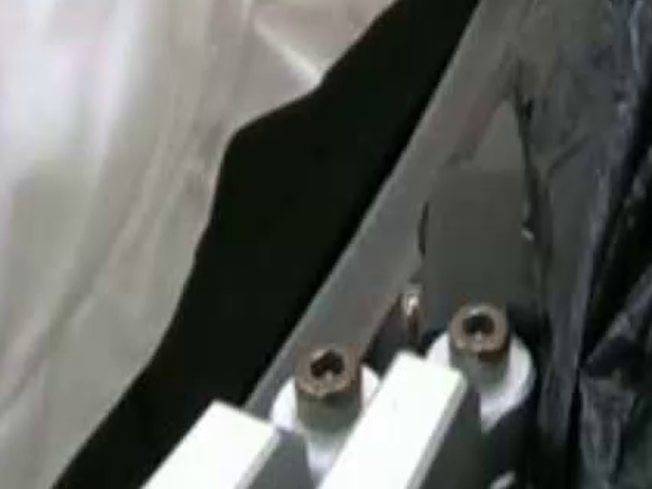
I'd like the distance from the camera to the point at x=401, y=154. Give it in mm. Answer: 681 millimeters
Can you tell me which is farther away, the point at x=235, y=50 or the point at x=173, y=169? Answer: The point at x=235, y=50
By what amount is the point at x=517, y=191 deeper than the point at x=430, y=457 in mm? Answer: 32 millimeters
I'm wondering how far the point at x=173, y=169 is from the point at x=401, y=154. Give it in mm. Answer: 415 millimeters
What's the distance from my viewpoint to the point at x=350, y=278 in mm? Answer: 572 millimeters
Compute the depth of the point at x=110, y=292 in camera coordinates. Give it in mm. Answer: 273 millimeters
So how far is the point at x=110, y=292 from the point at x=430, y=457 in mm? Answer: 210 millimeters
